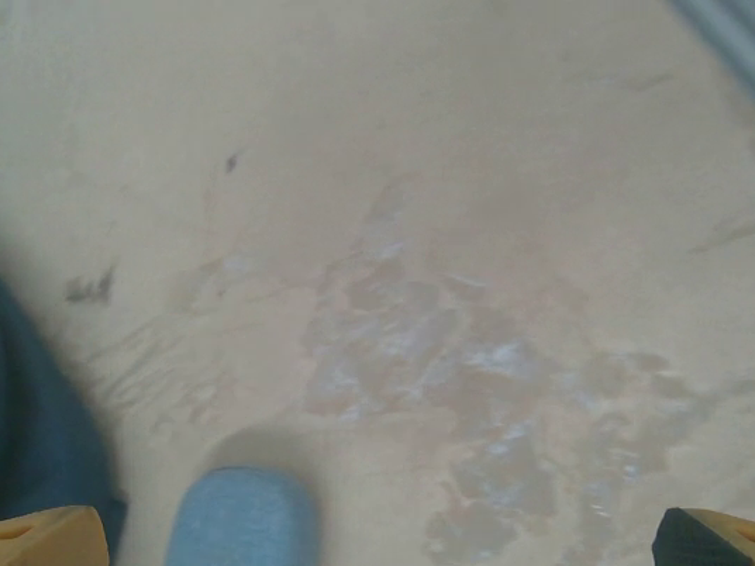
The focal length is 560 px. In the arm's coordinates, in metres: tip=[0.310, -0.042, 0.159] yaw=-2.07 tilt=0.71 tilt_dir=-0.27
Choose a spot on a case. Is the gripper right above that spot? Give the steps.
Case: pixel (231, 563)
Going straight down, the gripper lands at: (450, 491)
Gap right in the picture ≈ -0.082 m
Gap up in the picture ≈ -0.027 m
Picture right, in the arm's axes = (cos(yaw), sin(yaw)) = (cos(-2.07), sin(-2.07)) = (-0.479, -0.878)
Picture up, in the arm's axes = (-sin(yaw), cos(yaw)) = (0.878, -0.479)
Move = gap right · picture right + gap up · picture up = -0.082 · (-0.479, -0.878) + (-0.027) · (0.878, -0.479) = (0.016, 0.085) m
Goal = tip + move = (0.310, -0.042) + (0.016, 0.085) = (0.326, 0.043) m
Distance to move = √(0.016² + 0.085²) = 0.086 m
Lined up (within 0.02 m)? 0.086 ≥ 0.02, so no
